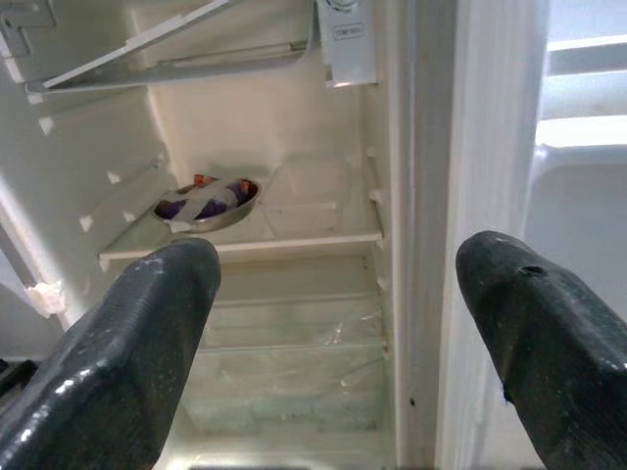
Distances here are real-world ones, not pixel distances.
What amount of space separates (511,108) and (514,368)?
0.15m

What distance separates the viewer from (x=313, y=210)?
1.609 feet

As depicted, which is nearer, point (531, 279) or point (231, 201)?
point (531, 279)

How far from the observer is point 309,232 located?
0.49 m

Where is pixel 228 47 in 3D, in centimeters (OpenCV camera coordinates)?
(-13.7, -29.1, 61.1)

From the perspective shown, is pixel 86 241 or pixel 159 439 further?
pixel 86 241

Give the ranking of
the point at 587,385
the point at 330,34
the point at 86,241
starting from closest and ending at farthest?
1. the point at 587,385
2. the point at 330,34
3. the point at 86,241

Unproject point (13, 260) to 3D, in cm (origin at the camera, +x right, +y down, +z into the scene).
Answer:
(-33.6, 2.9, 43.4)

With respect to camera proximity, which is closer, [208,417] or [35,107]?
[35,107]

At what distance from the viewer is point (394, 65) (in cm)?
26.1

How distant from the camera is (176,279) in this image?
7.5 cm

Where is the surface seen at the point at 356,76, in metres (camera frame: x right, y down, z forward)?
(0.036, -0.146, 0.365)

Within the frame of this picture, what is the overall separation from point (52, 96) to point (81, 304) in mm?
253

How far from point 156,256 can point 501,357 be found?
2.95 inches

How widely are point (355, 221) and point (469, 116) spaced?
285 mm

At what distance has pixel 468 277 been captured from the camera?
0.10m

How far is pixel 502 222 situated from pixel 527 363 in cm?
16.8

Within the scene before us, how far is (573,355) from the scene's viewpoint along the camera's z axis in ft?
0.20

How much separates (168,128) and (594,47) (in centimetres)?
65.4

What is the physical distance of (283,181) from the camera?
0.57m

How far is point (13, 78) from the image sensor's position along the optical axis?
0.41 metres

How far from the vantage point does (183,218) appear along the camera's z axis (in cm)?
53.2

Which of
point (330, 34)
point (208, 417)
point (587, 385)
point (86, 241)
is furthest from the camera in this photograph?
point (208, 417)
